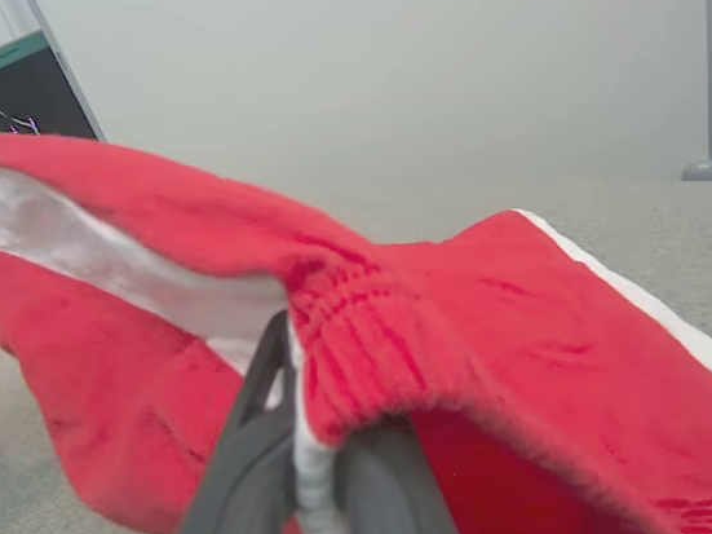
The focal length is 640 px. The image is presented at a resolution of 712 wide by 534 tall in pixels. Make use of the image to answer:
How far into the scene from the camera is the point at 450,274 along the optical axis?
350mm

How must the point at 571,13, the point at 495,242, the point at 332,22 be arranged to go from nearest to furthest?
the point at 495,242 < the point at 571,13 < the point at 332,22

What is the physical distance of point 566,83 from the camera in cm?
70.0

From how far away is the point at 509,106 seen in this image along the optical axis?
0.743 m

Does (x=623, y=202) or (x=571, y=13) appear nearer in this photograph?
(x=623, y=202)

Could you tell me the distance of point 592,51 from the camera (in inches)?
26.38

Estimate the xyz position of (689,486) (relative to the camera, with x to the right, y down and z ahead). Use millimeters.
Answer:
(100, 66, 196)

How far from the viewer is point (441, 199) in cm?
49.9

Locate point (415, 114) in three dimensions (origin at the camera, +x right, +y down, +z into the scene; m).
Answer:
(0.072, -0.192, 0.805)

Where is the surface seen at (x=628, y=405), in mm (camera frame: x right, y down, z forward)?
(99, 51, 239)

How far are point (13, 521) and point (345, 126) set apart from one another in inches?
25.87

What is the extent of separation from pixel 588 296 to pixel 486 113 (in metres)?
0.489

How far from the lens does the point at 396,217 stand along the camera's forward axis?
1.574 ft

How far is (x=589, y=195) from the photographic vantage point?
435 millimetres

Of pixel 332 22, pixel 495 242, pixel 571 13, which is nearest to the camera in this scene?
pixel 495 242

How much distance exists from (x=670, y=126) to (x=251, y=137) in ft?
1.840

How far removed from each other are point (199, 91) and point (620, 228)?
2.408ft

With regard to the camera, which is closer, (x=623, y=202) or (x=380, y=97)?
(x=623, y=202)

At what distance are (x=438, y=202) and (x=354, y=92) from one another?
384 millimetres

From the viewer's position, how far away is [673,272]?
0.333 meters

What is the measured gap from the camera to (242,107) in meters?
0.933

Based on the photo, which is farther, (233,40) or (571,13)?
(233,40)

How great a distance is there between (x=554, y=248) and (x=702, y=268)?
72 mm
